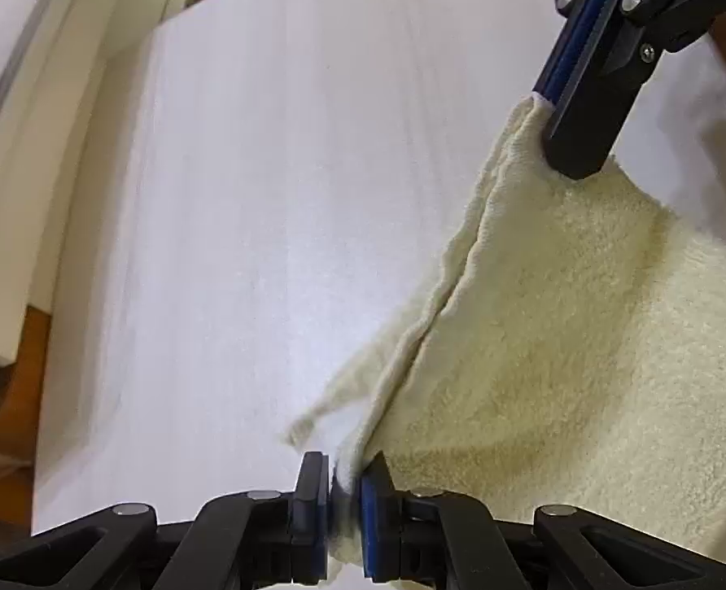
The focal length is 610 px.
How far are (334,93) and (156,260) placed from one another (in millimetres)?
131

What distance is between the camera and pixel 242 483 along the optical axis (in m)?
0.24

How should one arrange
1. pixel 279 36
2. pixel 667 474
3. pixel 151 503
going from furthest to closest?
pixel 279 36 → pixel 151 503 → pixel 667 474

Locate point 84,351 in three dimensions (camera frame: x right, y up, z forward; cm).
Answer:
(-15.8, -3.1, 31.9)

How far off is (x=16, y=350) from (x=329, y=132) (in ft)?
0.71

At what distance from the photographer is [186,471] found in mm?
255

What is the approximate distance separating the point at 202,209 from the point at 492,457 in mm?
213

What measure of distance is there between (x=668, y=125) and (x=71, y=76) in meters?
0.39

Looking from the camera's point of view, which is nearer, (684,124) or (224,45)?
(684,124)

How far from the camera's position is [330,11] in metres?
0.34

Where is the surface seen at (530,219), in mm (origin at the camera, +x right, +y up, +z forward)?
(48, 22, 170)

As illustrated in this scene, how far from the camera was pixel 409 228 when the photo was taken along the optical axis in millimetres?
254

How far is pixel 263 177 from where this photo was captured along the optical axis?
0.31 meters

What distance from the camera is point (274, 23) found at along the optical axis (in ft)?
1.18

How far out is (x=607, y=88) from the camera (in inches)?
5.95

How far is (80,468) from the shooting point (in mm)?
287

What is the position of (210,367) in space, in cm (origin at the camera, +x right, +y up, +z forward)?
(-7.0, -3.3, 27.1)

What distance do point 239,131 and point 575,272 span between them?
0.716ft

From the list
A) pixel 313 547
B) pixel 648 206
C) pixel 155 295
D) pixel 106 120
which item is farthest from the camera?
pixel 106 120

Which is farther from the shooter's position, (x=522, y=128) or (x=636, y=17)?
(x=522, y=128)

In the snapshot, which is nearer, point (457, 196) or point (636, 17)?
point (636, 17)

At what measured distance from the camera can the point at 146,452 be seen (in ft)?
0.89

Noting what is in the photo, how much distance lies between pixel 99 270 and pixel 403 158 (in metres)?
0.19
